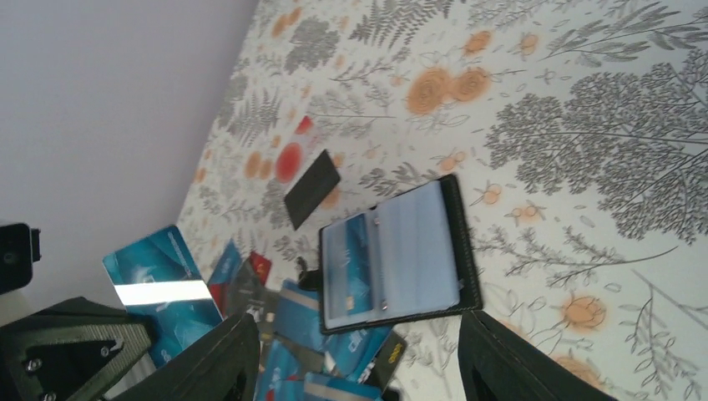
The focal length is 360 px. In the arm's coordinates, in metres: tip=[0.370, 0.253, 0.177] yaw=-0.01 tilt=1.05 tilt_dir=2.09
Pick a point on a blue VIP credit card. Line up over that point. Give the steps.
Blue VIP credit card: at (154, 271)
Spot straight below the gripper: (554, 345)
Error right in the image ~ -0.153 m
Error up in the image ~ 0.037 m
Image right, in the arm's axes = (cos(yaw), sin(yaw)) = (cos(-0.01), sin(-0.01)) = (1.000, -0.010)
Image up, in the arm's axes = (-sin(yaw), cos(yaw)) = (0.010, 1.000)
Move = error right * image right + error up * image up = -0.153 * (1.000, -0.010) + 0.037 * (0.010, 1.000) = (-0.153, 0.039) m
Goal = tip + move = (0.370, 0.253) + (-0.153, 0.039) = (0.217, 0.292) m
Length of the move = sqrt((-0.153)**2 + 0.039**2) = 0.158 m
Already lined up (within 0.02 m)? 0.158 >= 0.02, so no
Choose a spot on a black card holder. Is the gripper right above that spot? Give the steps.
Black card holder: at (311, 276)
Spot straight below the gripper: (554, 345)
Error right in the image ~ -0.207 m
Error up in the image ~ 0.067 m
Image right, in the arm's axes = (cos(yaw), sin(yaw)) = (cos(-0.01), sin(-0.01)) = (1.000, -0.010)
Image up, in the arm's axes = (-sin(yaw), cos(yaw)) = (0.010, 1.000)
Move = error right * image right + error up * image up = -0.207 * (1.000, -0.010) + 0.067 * (0.010, 1.000) = (-0.206, 0.069) m
Goal = tip + move = (0.370, 0.253) + (-0.206, 0.069) = (0.164, 0.322) m
Length of the move = sqrt((-0.206)**2 + 0.069**2) = 0.217 m
Lined up (within 0.02 m)? 0.217 >= 0.02, so no
